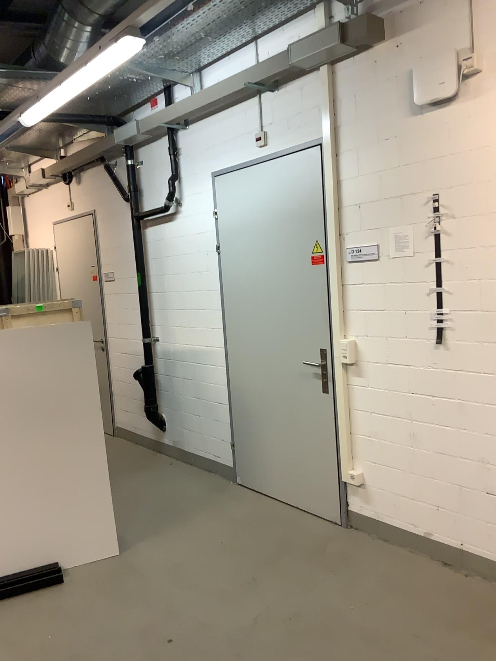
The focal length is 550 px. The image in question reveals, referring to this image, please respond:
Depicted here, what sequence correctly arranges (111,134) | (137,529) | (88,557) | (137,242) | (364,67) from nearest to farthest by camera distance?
(364,67), (88,557), (137,529), (111,134), (137,242)

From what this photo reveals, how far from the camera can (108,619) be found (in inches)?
101

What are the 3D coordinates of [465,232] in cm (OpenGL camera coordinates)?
(103, 43, -260)

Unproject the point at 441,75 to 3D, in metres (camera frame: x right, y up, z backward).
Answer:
(0.90, 1.15, -2.53)

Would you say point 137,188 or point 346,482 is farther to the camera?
point 137,188

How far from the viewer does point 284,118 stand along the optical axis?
3402 mm

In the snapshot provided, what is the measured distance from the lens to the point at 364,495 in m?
3.25

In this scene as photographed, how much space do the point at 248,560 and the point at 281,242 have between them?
75.1 inches

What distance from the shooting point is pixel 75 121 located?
14.4 ft

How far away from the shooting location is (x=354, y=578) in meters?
2.79

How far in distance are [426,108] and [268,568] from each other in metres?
2.49

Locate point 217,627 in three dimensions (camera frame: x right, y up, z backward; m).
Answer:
(-0.13, -1.35, -2.44)

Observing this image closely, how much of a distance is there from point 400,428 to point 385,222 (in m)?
1.13

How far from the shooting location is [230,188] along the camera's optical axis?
3873 mm

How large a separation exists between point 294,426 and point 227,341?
2.86 feet

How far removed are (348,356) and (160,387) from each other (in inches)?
88.4

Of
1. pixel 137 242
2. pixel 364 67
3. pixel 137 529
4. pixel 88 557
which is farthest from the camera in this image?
pixel 137 242

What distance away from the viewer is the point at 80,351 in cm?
327

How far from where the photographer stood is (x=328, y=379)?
10.9 ft

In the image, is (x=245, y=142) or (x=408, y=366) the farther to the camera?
(x=245, y=142)

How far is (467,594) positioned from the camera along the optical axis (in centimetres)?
259

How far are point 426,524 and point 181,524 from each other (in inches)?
60.0

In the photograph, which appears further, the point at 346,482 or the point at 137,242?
the point at 137,242
